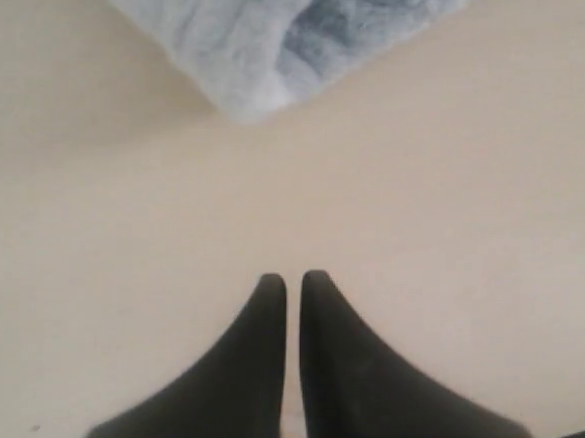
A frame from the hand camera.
pixel <127, 277> vs pixel <143, 145> nearer camera = Pixel <143, 145>
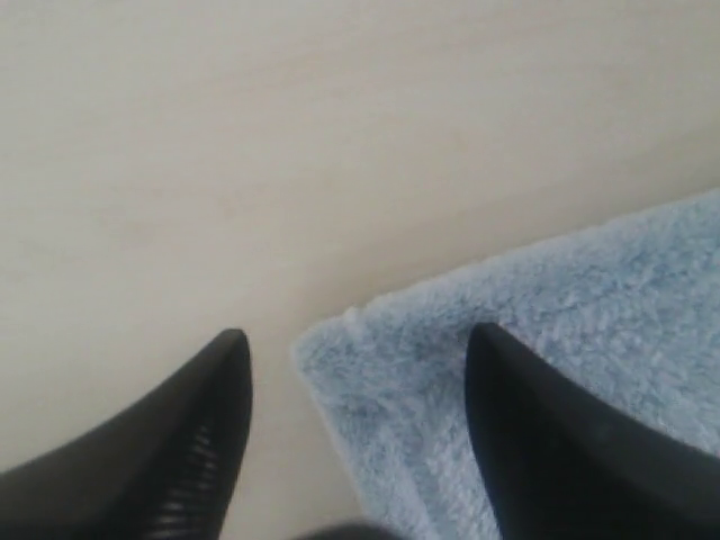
pixel <623, 72> vs pixel <324, 465> nearer camera = Pixel <623, 72>
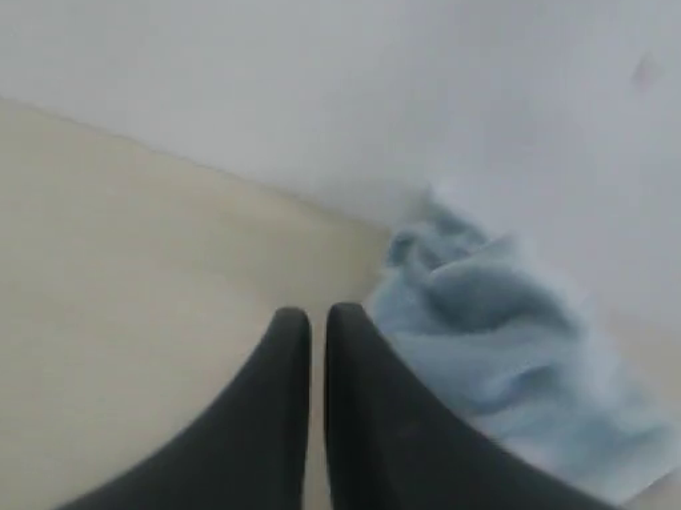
pixel <668, 20> vs pixel <213, 148> nearer camera = Pixel <668, 20>
